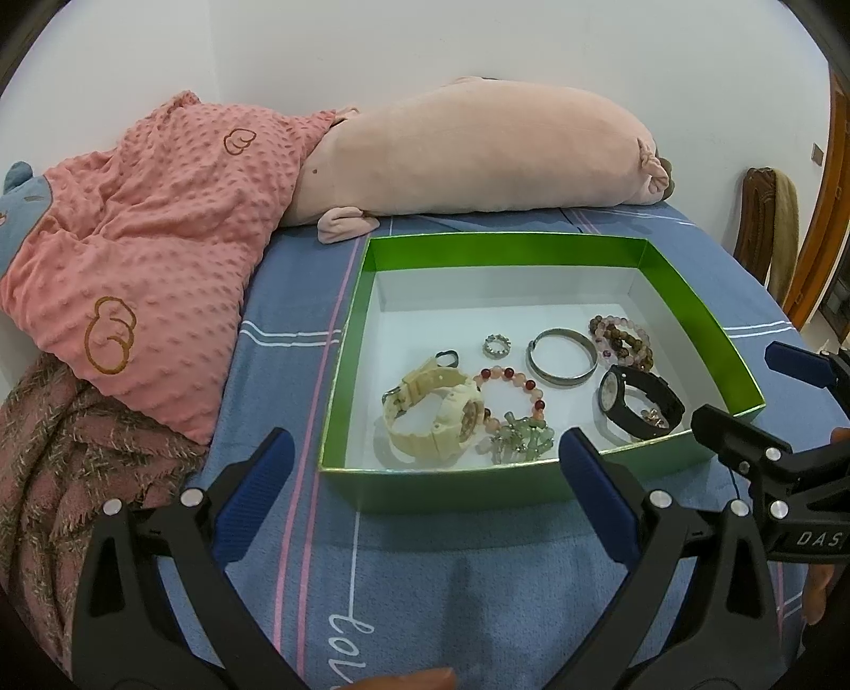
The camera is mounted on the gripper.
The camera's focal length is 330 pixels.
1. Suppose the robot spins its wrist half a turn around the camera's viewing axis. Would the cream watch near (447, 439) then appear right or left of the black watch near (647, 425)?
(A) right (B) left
(A)
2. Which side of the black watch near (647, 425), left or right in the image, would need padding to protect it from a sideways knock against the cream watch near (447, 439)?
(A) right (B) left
(B)
